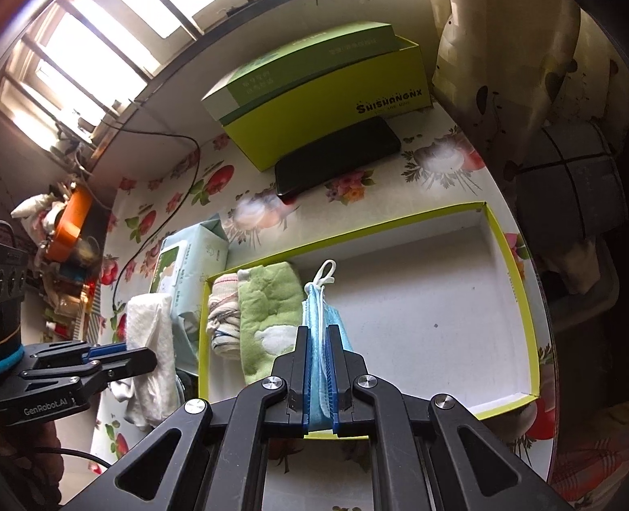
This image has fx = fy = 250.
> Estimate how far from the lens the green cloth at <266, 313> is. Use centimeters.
20.0 centimeters.
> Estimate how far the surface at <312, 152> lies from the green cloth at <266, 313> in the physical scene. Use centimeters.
21.8 centimeters.
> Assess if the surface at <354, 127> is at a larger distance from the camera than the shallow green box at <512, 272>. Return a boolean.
True
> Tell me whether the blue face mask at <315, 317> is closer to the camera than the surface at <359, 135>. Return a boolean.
True
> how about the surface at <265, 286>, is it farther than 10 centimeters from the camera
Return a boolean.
True
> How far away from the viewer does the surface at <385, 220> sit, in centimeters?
23.3 centimeters.
